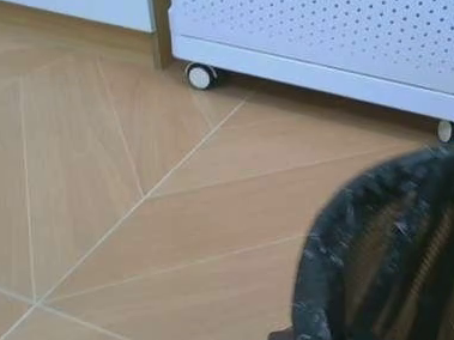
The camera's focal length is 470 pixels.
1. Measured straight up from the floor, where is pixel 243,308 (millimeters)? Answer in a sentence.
Its height is 0 mm.
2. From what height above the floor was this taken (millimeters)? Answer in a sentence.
It's 415 mm up.
